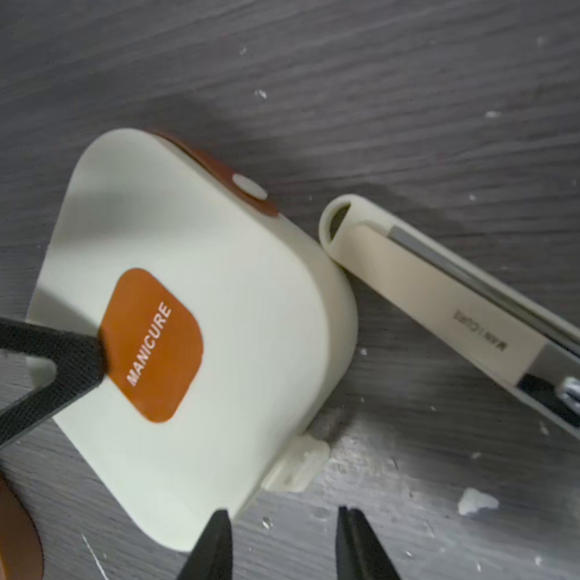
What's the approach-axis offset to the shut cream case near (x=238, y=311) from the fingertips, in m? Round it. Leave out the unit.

0.03

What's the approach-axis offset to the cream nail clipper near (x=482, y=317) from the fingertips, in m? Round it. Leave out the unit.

0.02

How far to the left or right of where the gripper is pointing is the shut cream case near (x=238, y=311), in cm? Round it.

2 to the left

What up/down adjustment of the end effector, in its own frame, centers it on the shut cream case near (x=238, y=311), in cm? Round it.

4 up

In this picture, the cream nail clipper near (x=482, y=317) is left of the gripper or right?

right

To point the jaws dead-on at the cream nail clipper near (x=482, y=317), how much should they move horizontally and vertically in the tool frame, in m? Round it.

0.04 to the right, then 0.04 up

